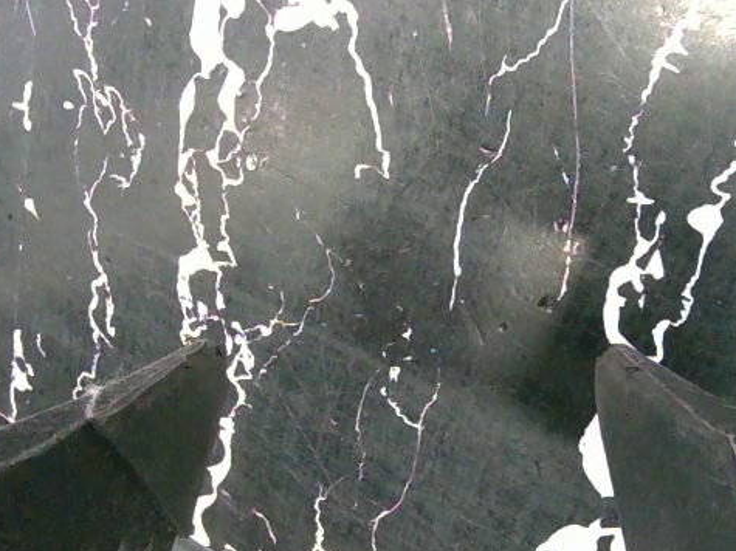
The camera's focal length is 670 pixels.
Estimate the camera's range to the spot at 147,336.
238 mm.

Give me the depth of the spot at 564,492.
178 mm.

Tell me: the spot at 103,166 or the spot at 383,68, which is nearer the camera?
The spot at 383,68.

How far does the camera sit from the spot at 519,474?
183 mm.

